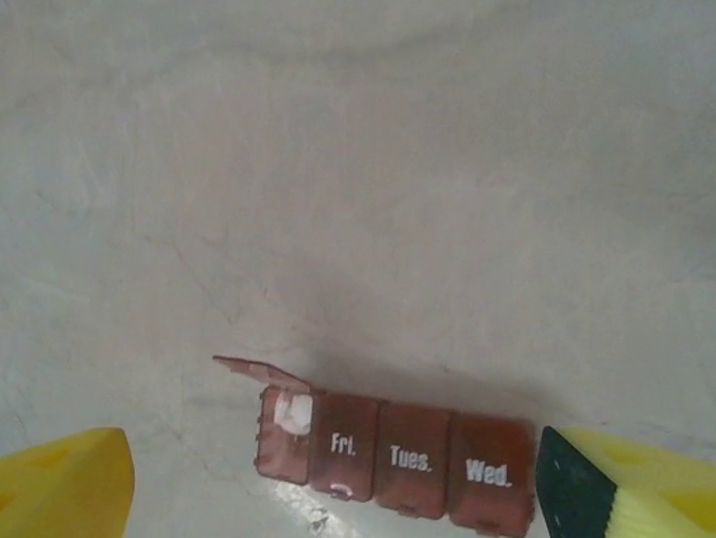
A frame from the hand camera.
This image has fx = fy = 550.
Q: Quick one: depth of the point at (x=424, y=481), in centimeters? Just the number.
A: 20.8
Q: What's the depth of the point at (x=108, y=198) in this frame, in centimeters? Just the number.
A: 33.3
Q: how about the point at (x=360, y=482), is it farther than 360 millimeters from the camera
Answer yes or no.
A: No.
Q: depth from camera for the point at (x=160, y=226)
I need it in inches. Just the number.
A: 12.3
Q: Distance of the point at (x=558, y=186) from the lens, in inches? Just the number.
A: 8.8
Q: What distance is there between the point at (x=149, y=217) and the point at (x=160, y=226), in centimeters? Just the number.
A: 1.2
